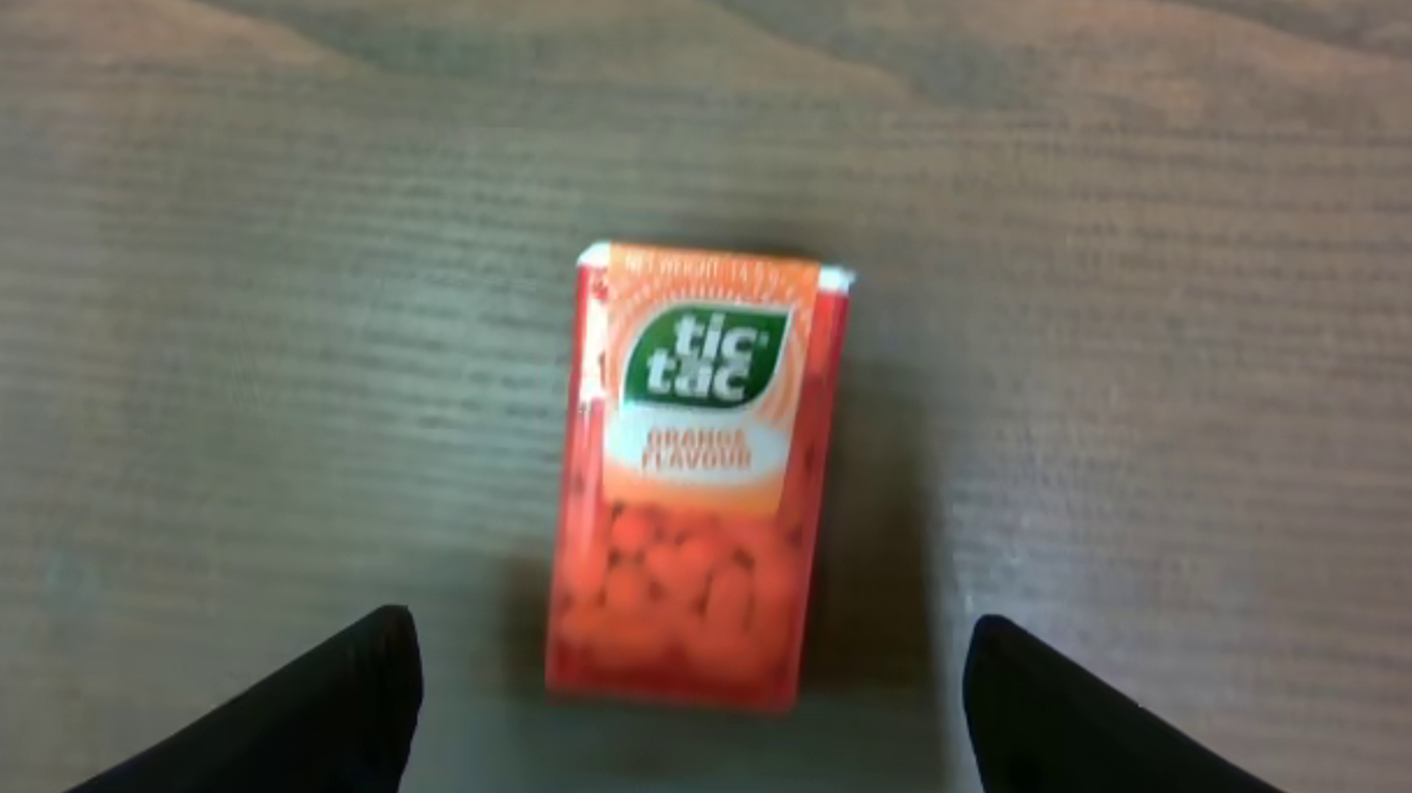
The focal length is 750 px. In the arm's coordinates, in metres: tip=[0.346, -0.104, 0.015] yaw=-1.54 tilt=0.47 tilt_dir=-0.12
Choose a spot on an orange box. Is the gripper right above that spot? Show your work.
Orange box: pixel (699, 488)
Spot straight below the gripper: (677, 640)
Gap right in the picture ≈ 0.003 m
Gap up in the picture ≈ 0.021 m
Picture right, in the arm's axes = (cos(yaw), sin(yaw)) = (cos(-1.54), sin(-1.54)) = (0.031, -1.000)
Picture up, in the arm's axes = (-sin(yaw), cos(yaw)) = (1.000, 0.031)
Move = gap right × picture right + gap up × picture up = 0.003 × (0.031, -1.000) + 0.021 × (1.000, 0.031) = (0.021, -0.002) m
New position = tip + move = (0.346, -0.104) + (0.021, -0.002) = (0.367, -0.106) m
Distance to move = √(0.021² + (-0.002)²) = 0.021 m
Lined up (within 0.02 m)? 0.021 ≥ 0.02, so no
